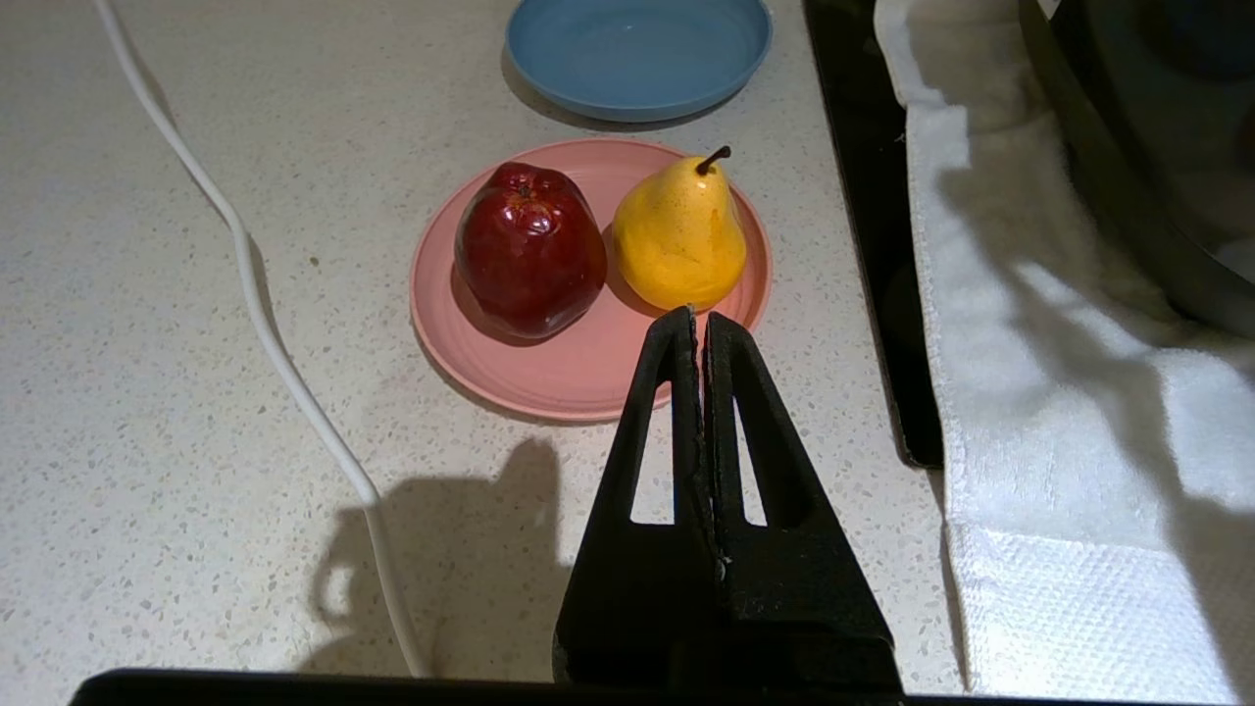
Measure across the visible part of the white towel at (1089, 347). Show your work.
True size ≈ 15.3 cm
Opposite edges: (931, 369), (1213, 331)
Size in the image = √((1213 − 931)² + (369 − 331)²) = 285 px
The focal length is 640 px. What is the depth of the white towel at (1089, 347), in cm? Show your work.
Distance = focal length × true size / size in the image = 640 × 15.3 / 285 = 34.4 cm
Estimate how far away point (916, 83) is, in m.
0.458
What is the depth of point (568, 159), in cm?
41.6
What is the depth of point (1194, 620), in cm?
27.1
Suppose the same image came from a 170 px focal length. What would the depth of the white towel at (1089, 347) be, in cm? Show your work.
Distance = focal length × true size / size in the image = 170 × 15.3 / 285 = 9.1 cm
